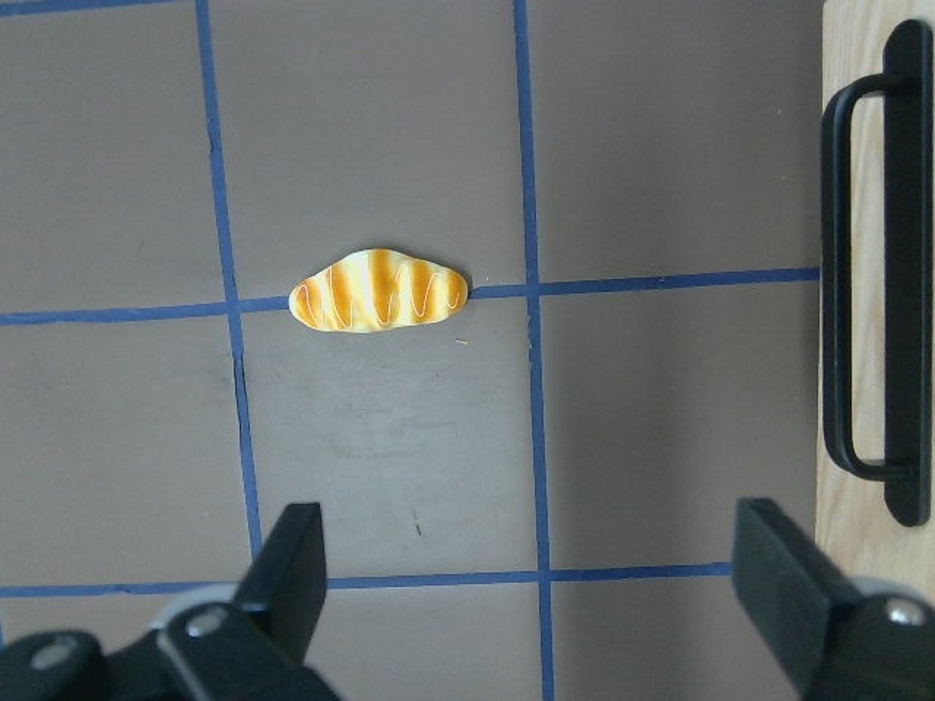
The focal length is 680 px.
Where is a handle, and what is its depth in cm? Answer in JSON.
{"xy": [903, 83], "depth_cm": 30.4}
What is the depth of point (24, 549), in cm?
58.2
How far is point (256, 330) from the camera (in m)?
0.55
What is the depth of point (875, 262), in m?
0.38
